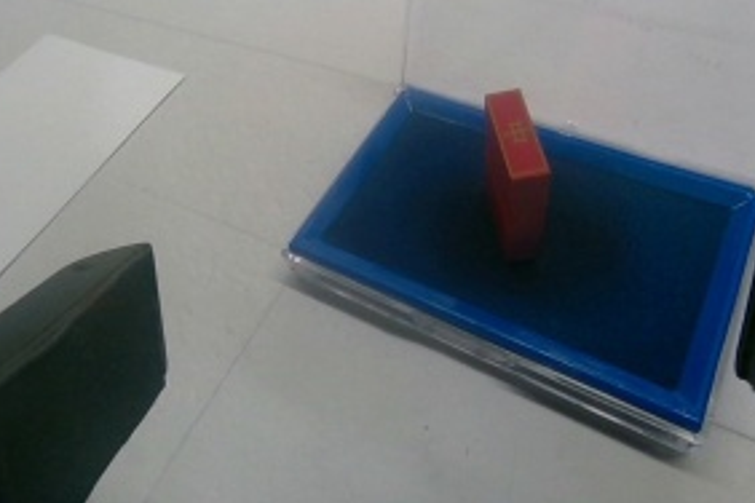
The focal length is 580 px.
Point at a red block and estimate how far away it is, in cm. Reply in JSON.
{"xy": [515, 156], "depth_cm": 15.1}
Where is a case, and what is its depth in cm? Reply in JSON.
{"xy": [665, 20], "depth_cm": 20.8}
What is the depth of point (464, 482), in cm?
16.6
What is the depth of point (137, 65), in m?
0.292
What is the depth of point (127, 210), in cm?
24.0
